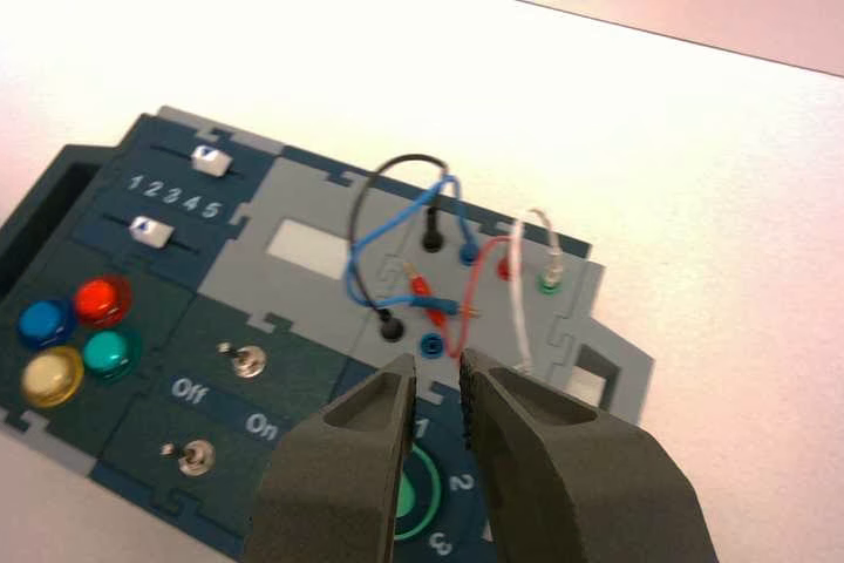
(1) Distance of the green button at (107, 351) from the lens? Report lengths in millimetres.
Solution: The green button at (107, 351) sits about 271 millimetres away.
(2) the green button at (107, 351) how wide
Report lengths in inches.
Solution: It measures about 0.9 inches.
